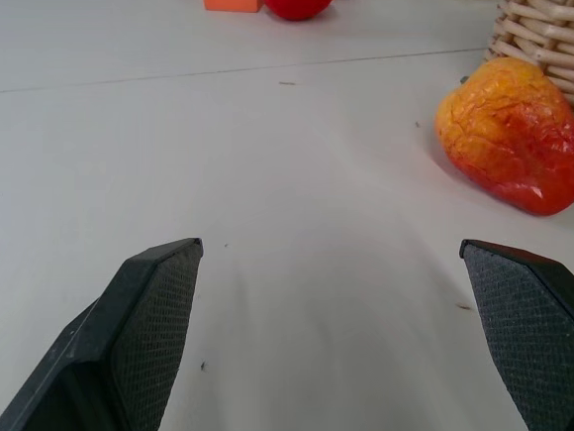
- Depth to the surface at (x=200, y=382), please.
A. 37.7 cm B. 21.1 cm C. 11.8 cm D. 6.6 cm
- C.
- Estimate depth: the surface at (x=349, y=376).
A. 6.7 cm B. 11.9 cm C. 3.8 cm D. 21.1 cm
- B.
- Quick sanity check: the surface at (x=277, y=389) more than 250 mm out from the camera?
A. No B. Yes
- A.
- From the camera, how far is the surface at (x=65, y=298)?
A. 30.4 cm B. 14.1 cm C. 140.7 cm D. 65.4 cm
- B.
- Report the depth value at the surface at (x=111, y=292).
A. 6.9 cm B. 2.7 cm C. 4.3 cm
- A.
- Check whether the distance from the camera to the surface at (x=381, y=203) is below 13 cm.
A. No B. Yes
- A.
